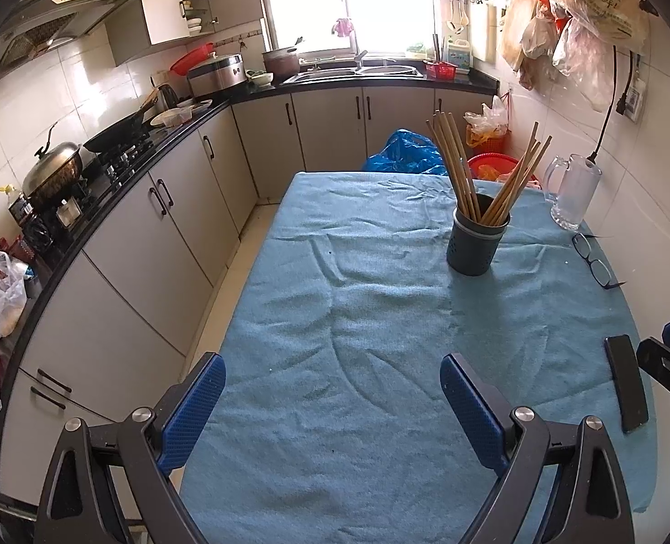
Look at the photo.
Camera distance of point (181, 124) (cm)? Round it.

About 103 cm.

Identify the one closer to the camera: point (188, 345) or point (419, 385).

Point (419, 385).

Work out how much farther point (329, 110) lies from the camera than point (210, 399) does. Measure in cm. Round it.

About 119 cm.

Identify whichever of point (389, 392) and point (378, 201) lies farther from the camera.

Point (378, 201).

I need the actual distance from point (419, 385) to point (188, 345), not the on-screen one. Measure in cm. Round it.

About 112 cm.

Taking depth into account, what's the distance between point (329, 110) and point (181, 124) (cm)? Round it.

About 75 cm.

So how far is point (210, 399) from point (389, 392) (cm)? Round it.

About 24 cm.

